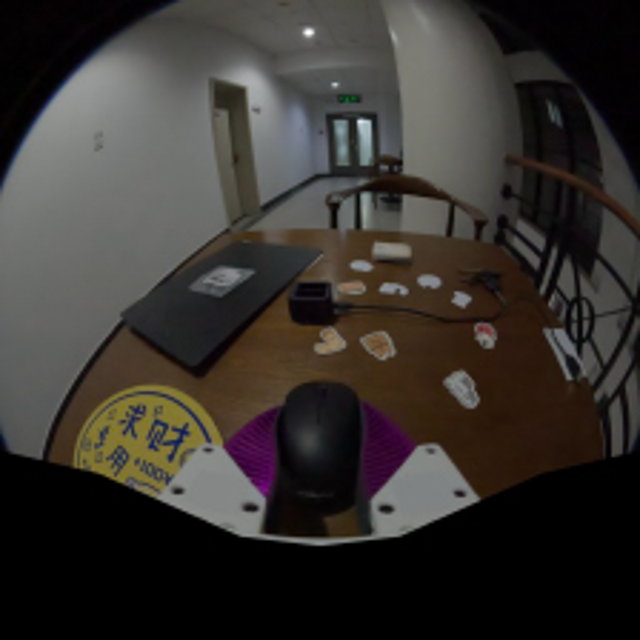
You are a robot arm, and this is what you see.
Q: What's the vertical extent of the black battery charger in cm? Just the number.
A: 3.2
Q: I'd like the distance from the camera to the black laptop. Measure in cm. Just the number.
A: 30.6
